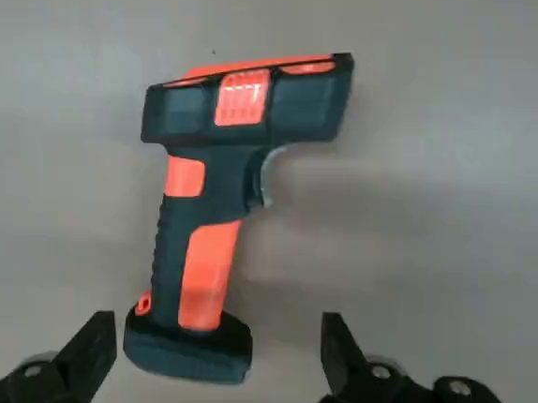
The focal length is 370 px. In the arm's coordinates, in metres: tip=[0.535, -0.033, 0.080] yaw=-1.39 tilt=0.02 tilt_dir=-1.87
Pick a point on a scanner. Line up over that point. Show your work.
Scanner: at (210, 205)
Going straight down, the gripper lands at: (224, 288)
Gap right in the image ≈ -0.006 m
Gap up in the image ≈ 0.045 m
Image right, in the arm's axes = (cos(yaw), sin(yaw)) = (cos(-1.39), sin(-1.39)) = (0.180, -0.984)
Image up, in the arm's axes = (-sin(yaw), cos(yaw)) = (0.984, 0.180)
Move = gap right × image right + gap up × image up = -0.006 × (0.180, -0.984) + 0.045 × (0.984, 0.180) = (0.043, 0.014) m
Goal = tip + move = (0.535, -0.033) + (0.043, 0.014) = (0.578, -0.019) m
Length of the move = √(0.043² + 0.014²) = 0.045 m
Lined up already (within 0.02 m)? 0.045 ≥ 0.02, so no
